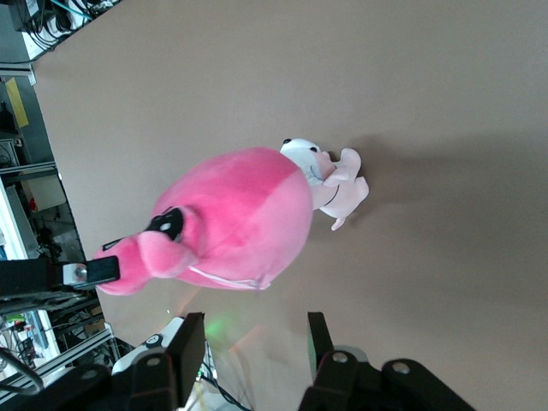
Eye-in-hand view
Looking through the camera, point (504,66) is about 430 mm away.
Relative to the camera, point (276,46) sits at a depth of 622 mm.
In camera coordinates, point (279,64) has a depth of 629 mm.
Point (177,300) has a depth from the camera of 1102 mm.
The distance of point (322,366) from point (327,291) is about 621 mm.
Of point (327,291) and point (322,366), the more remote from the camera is point (327,291).
